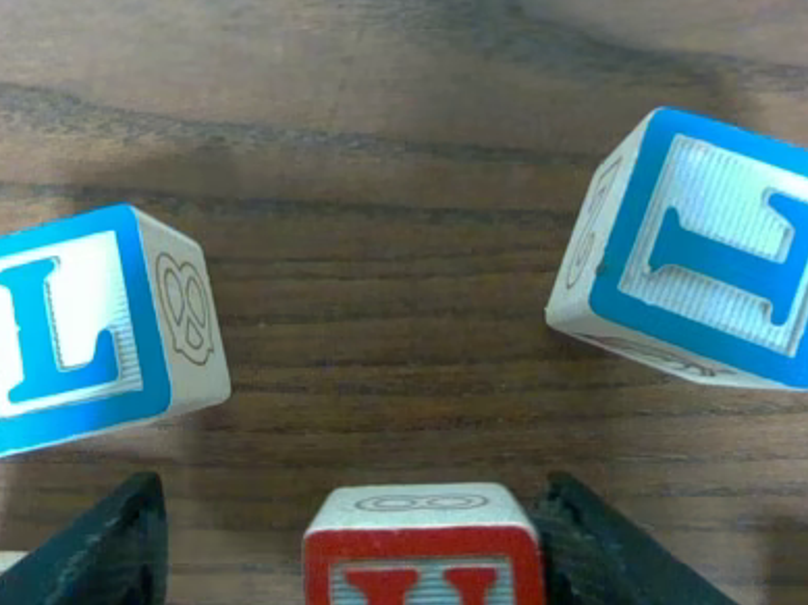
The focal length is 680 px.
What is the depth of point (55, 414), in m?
0.091
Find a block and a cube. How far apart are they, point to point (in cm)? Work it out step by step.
Block: pixel (86, 342), depth ≈ 9.2 cm
Cube: pixel (418, 551), depth ≈ 8.3 cm
Offset across the image ≈ 5.1 cm
Depth offset = 9.2 − 8.3 = 0.9 cm
Distance = √(offset across the image² + depth offset²) = √(5.1² + 0.9²) = 5.2 cm
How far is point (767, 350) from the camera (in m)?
0.083
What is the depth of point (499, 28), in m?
0.124
